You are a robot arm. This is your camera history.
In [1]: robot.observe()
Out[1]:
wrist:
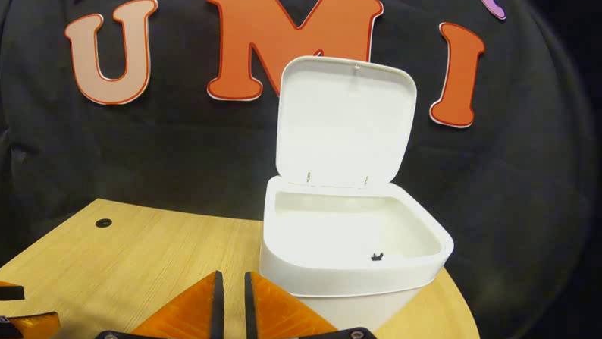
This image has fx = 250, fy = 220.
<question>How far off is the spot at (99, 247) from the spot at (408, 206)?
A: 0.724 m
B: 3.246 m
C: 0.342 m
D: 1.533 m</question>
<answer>A: 0.724 m</answer>
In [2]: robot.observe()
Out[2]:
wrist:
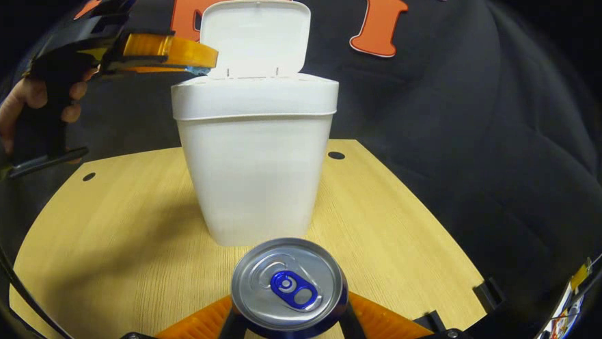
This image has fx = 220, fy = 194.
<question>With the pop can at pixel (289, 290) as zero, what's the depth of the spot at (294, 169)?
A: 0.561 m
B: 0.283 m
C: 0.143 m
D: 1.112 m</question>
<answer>C: 0.143 m</answer>
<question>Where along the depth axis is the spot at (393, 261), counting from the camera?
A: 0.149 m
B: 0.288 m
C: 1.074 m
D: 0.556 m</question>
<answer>B: 0.288 m</answer>
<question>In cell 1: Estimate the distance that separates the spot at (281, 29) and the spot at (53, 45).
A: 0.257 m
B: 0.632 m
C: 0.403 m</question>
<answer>B: 0.632 m</answer>
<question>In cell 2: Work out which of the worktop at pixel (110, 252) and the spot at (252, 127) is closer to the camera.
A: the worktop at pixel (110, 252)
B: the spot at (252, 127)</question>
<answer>B: the spot at (252, 127)</answer>
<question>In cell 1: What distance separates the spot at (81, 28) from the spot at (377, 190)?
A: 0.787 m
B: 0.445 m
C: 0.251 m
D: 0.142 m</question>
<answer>A: 0.787 m</answer>
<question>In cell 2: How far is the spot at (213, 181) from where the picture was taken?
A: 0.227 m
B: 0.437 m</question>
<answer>A: 0.227 m</answer>
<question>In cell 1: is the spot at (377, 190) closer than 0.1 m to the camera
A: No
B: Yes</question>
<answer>A: No</answer>
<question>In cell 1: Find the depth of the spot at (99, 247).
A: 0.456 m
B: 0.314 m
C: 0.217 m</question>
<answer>A: 0.456 m</answer>
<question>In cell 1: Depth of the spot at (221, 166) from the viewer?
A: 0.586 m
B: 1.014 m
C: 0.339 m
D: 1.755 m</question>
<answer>A: 0.586 m</answer>
